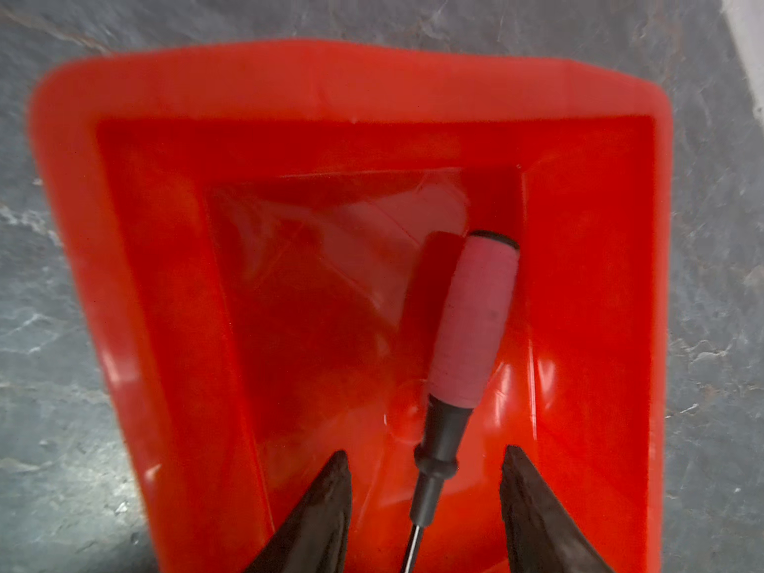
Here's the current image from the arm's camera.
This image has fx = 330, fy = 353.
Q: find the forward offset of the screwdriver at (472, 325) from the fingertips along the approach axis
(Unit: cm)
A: Approx. 3.2 cm.
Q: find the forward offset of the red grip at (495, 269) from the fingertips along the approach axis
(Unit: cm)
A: Approx. 3.9 cm.
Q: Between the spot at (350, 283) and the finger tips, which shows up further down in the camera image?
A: The finger tips.
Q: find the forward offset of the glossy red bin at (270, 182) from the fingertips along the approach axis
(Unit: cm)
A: Approx. 4.7 cm.
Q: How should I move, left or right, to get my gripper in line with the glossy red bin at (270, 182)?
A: Left.
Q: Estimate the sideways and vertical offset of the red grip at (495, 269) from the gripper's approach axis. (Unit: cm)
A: Right 2.4 cm, up 4.2 cm.
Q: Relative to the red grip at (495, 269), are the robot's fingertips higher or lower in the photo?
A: Lower.
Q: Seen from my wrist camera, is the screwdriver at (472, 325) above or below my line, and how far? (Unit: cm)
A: Up 2.6 cm.
